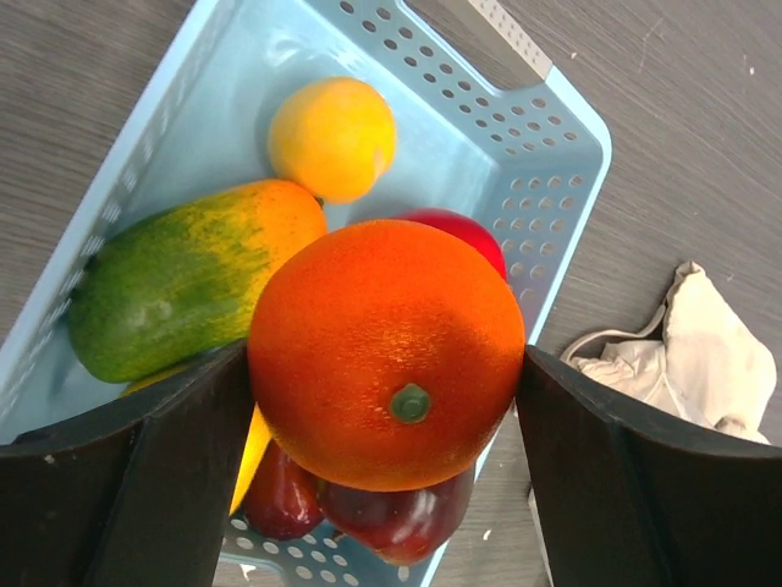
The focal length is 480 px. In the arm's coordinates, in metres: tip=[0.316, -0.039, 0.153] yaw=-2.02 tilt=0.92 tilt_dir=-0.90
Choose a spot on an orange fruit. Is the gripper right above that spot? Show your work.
Orange fruit: at (386, 339)
Going straight down, the gripper lands at: (384, 350)
Offset right in the picture ≈ -0.017 m
Offset up in the picture ≈ 0.011 m
Picture right, in the arm's axes = (cos(yaw), sin(yaw)) = (cos(-2.02), sin(-2.02)) = (-0.434, -0.901)
Picture up, in the arm's axes = (-sin(yaw), cos(yaw)) = (0.901, -0.434)
Move = offset right · picture right + offset up · picture up = -0.017 · (-0.434, -0.901) + 0.011 · (0.901, -0.434) = (0.017, 0.011) m
New position = tip + move = (0.316, -0.039) + (0.017, 0.011) = (0.333, -0.028) m
Distance to move = √(0.017² + 0.011²) = 0.02025 m
Lined up (within 0.02 m)? 0.02025 ≥ 0.02, so no
